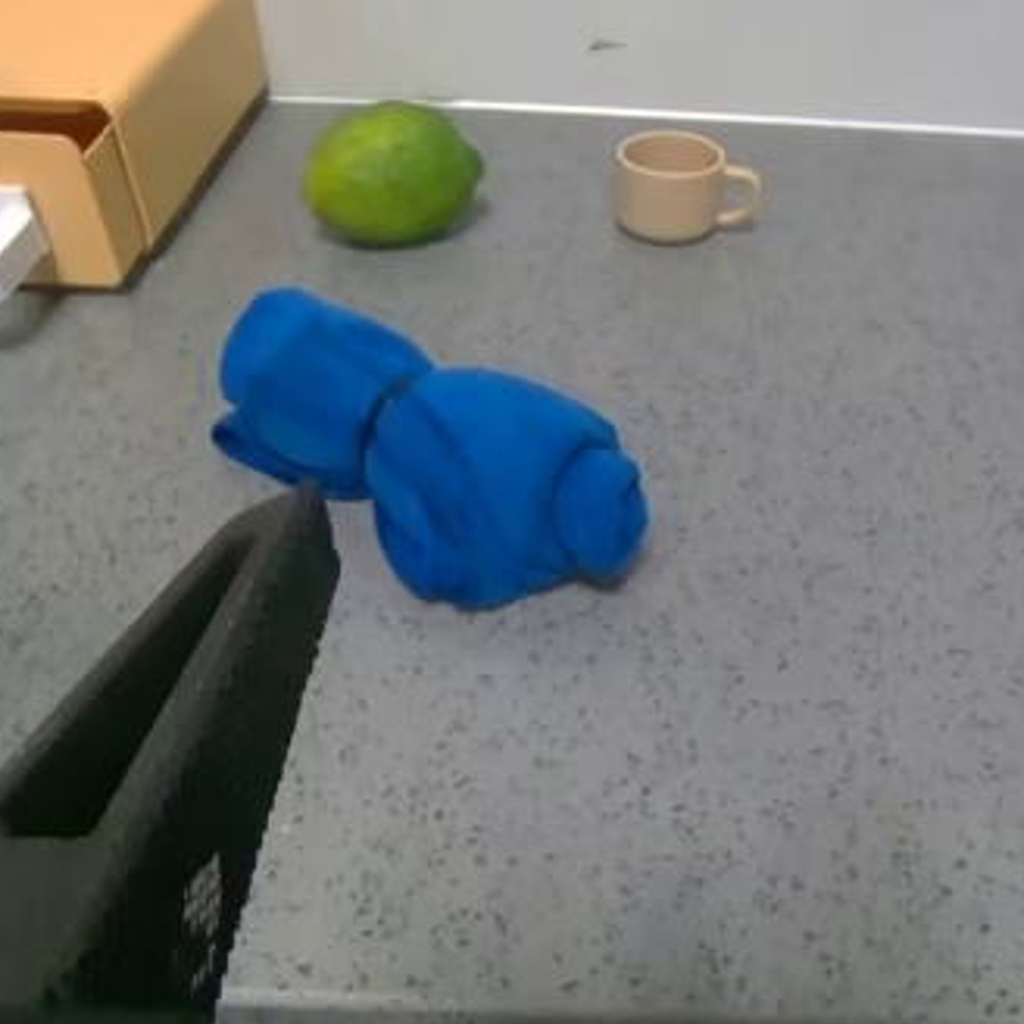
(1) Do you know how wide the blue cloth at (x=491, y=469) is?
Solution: Close to 0.067 meters.
